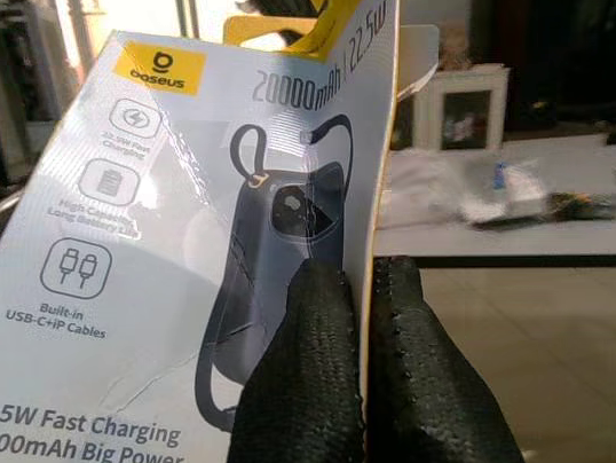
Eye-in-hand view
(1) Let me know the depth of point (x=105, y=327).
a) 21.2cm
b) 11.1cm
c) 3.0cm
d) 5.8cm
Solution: b
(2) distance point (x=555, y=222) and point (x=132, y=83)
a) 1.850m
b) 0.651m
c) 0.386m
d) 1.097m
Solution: b
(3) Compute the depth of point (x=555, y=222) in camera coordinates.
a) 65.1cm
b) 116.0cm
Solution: a
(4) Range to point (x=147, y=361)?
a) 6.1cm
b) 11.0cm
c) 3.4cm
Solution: b
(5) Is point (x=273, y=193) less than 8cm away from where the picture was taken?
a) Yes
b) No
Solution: b
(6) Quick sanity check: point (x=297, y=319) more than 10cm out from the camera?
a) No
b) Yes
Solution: a
